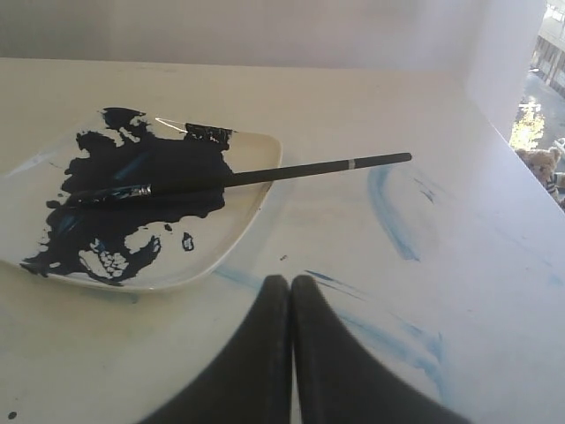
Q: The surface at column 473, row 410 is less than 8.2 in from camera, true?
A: no
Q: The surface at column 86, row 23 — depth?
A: 74.5 cm
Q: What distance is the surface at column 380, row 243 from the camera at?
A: 37.4 cm
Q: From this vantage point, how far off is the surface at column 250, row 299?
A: 32.1 cm
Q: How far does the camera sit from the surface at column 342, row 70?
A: 70.8 cm
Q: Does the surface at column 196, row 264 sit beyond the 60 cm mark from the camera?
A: no
